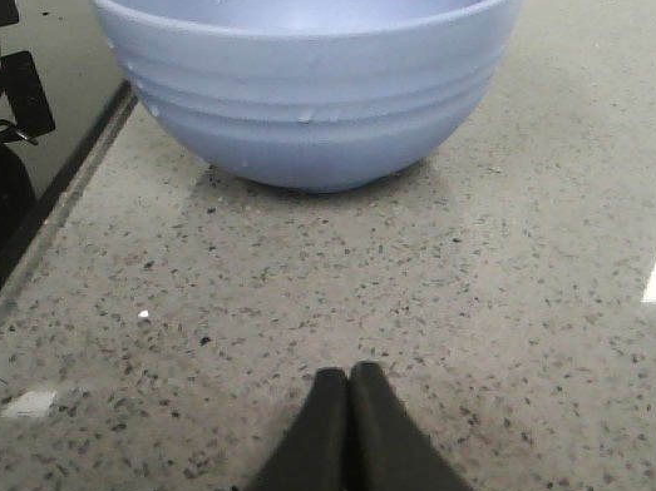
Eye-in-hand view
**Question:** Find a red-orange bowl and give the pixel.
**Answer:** No red-orange bowl in view, so I can't say.

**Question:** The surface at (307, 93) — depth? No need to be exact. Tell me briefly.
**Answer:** Roughly 16 centimeters from the viewpoint.

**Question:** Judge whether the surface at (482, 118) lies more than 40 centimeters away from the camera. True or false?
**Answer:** false

